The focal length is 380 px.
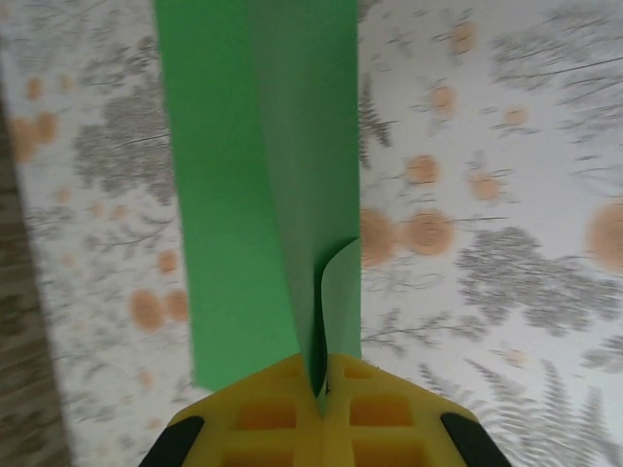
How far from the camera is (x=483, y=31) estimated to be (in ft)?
0.70

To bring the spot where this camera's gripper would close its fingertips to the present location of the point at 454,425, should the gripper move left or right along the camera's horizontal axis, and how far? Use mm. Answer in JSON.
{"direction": "right", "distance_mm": 20}

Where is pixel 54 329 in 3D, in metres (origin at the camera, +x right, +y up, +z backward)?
(-0.278, -0.101, -0.400)

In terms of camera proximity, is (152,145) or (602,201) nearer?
(602,201)

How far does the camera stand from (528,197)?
0.21 meters

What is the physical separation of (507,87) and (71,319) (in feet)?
1.42

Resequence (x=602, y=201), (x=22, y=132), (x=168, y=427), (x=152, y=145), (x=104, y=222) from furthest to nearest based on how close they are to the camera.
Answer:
(x=22, y=132)
(x=104, y=222)
(x=152, y=145)
(x=602, y=201)
(x=168, y=427)

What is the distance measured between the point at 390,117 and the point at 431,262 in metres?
0.10

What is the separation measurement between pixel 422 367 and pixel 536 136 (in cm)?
15.8

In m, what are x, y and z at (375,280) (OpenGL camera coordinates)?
(0.041, -0.031, -0.256)

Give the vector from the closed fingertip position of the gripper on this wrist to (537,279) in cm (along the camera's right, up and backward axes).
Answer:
(12.8, 0.8, -12.5)

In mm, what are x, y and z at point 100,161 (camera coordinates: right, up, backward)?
(-194, 66, -341)

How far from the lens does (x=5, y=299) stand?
1.369 feet

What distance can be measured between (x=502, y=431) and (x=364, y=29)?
0.27 metres

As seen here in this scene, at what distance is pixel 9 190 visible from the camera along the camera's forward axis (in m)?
0.43

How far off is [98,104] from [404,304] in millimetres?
309

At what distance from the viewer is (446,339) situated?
24.3 centimetres

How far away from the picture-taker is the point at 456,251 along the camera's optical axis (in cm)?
23.4

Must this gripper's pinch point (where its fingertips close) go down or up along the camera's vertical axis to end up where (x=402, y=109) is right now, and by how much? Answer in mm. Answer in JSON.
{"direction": "up", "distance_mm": 112}

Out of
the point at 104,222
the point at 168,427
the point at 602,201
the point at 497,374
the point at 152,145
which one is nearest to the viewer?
the point at 168,427

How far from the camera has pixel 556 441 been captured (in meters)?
0.23

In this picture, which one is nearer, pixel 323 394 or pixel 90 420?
pixel 323 394

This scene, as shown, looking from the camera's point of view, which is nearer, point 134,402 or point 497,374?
point 497,374

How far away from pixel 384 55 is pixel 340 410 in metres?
0.22

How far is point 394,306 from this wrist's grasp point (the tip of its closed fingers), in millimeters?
168

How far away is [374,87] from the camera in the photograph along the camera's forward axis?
0.24 metres

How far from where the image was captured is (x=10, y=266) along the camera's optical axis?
16.65 inches
